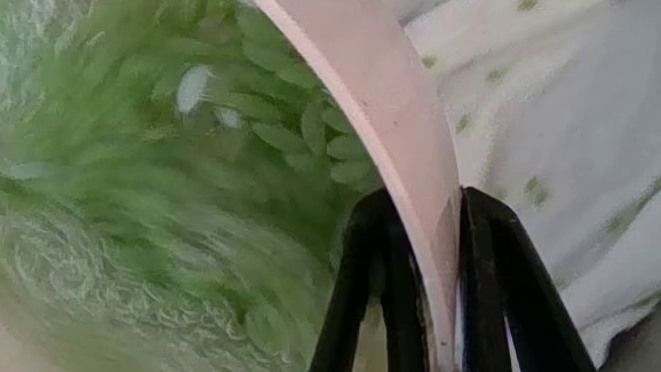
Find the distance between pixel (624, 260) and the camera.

32.9 centimeters.

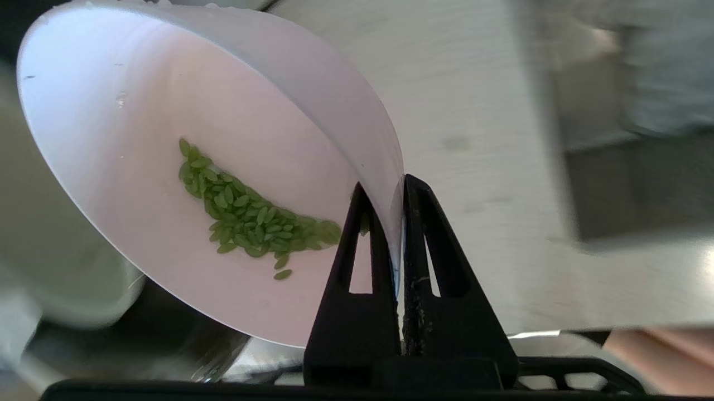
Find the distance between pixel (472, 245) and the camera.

38.7 centimeters.

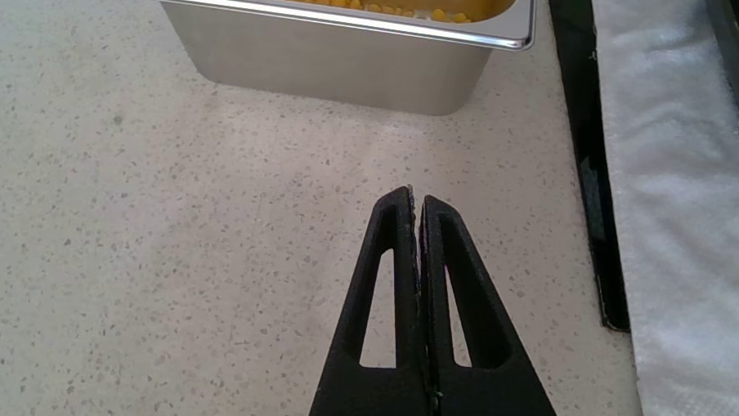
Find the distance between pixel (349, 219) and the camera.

33.0 centimeters.

